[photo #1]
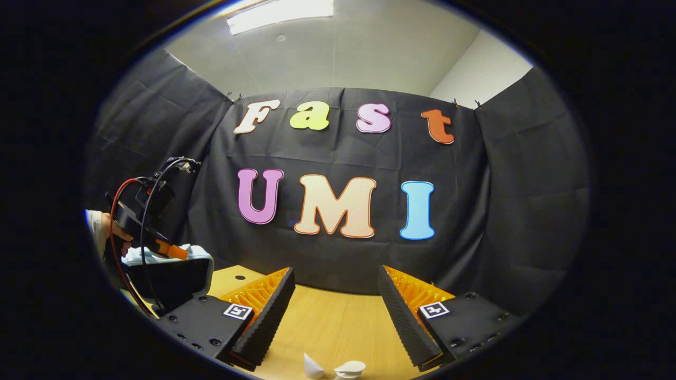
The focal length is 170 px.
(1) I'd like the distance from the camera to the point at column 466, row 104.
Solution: 1.235 m
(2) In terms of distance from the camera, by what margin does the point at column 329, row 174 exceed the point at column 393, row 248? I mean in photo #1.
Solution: 0.111 m
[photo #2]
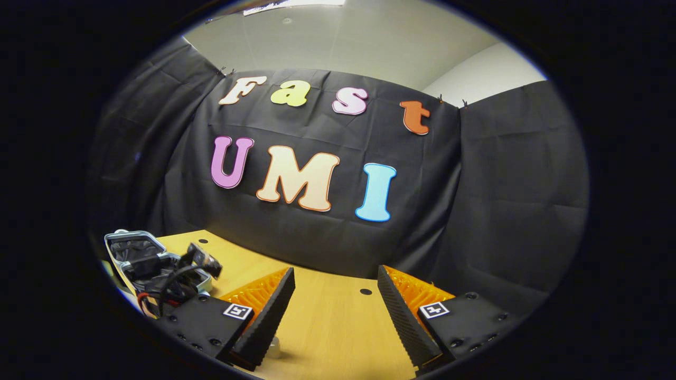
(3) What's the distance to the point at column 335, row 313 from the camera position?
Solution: 0.467 m
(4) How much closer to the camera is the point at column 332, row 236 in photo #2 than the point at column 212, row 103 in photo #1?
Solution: 0.123 m
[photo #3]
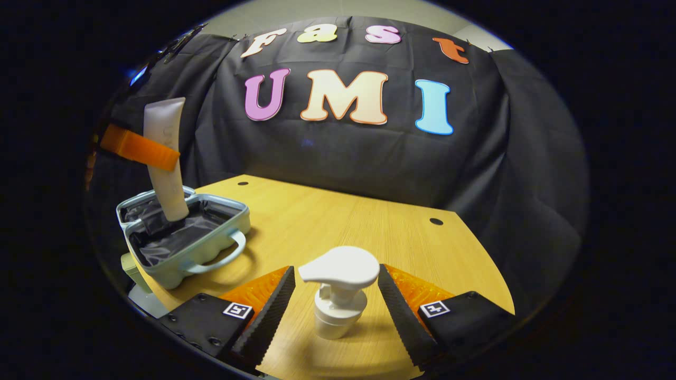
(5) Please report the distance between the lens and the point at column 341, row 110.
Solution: 0.667 m
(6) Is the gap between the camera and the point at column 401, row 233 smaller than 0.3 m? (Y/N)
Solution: N
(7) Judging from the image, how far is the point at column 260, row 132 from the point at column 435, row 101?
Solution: 0.888 m
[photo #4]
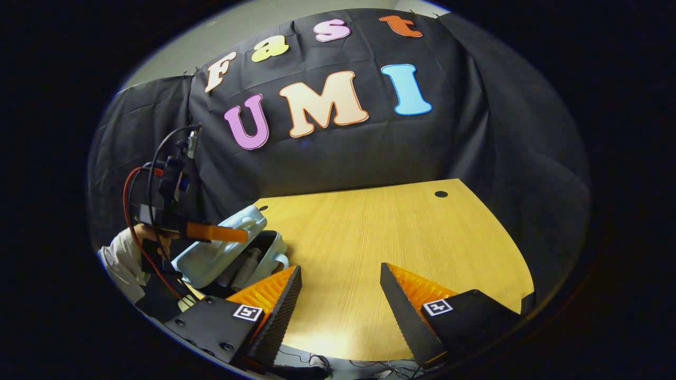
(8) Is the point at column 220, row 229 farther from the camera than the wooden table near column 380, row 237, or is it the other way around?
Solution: the wooden table near column 380, row 237
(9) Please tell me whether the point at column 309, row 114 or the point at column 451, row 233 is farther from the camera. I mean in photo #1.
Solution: the point at column 309, row 114
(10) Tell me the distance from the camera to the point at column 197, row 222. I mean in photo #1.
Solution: 0.845 m
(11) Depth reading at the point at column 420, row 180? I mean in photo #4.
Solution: 0.778 m
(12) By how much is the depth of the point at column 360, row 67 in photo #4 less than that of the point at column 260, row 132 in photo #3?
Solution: 0.182 m
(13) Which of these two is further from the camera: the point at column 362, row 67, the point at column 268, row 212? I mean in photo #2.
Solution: the point at column 362, row 67
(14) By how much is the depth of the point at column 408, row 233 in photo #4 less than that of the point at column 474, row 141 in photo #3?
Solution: 0.109 m
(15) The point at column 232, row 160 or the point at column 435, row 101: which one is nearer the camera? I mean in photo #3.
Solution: the point at column 435, row 101
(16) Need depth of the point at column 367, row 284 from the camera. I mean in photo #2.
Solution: 0.739 m
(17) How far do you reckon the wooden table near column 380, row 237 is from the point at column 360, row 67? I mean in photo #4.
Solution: 0.851 m
